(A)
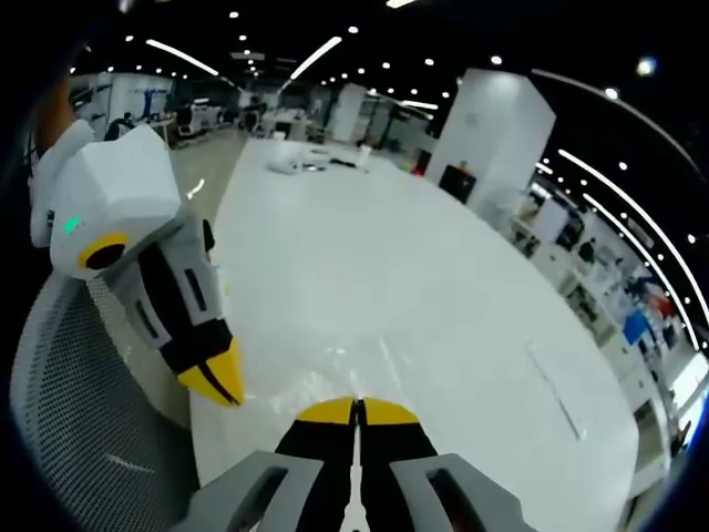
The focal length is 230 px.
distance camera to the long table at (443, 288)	0.444 m.
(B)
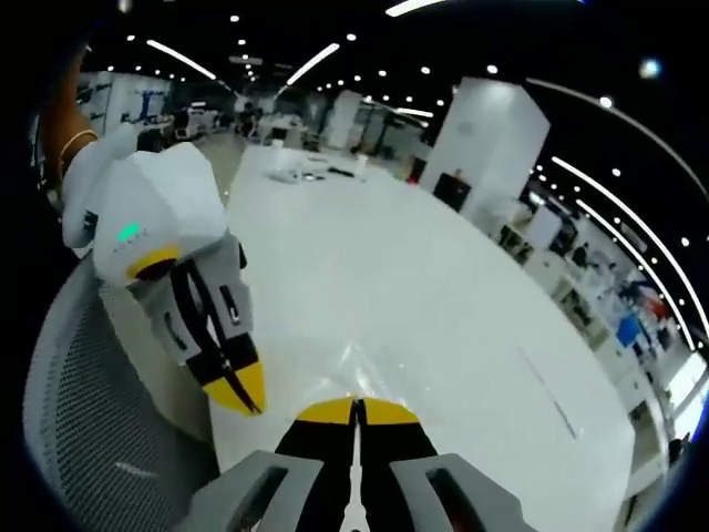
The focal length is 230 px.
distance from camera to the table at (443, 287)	0.499 m.
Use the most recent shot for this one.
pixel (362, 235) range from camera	0.558 m.
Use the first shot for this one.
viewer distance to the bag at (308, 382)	0.230 m.
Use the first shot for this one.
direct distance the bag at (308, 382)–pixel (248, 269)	0.190 m.
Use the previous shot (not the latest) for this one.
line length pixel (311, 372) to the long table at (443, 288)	0.314 m.
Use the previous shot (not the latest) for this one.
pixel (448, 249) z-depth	0.590 m.
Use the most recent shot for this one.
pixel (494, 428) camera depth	0.249 m.
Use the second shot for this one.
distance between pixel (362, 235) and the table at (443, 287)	0.227 m.
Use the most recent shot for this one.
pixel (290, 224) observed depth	0.489 m.
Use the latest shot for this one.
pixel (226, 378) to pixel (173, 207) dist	0.118 m.
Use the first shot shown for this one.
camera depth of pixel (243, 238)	0.371 m.
